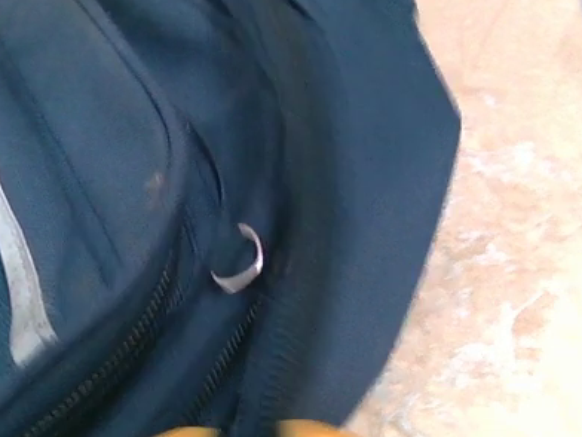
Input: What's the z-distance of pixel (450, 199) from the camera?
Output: 8.9 in
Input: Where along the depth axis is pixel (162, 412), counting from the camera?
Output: 4.8 in
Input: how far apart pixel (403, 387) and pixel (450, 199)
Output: 2.9 in
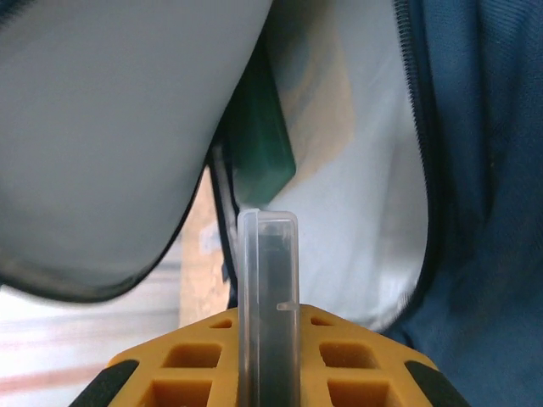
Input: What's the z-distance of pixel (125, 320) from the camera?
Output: 29.6 in
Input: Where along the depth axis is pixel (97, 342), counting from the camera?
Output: 28.5 in
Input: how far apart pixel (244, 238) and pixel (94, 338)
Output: 32.0 in
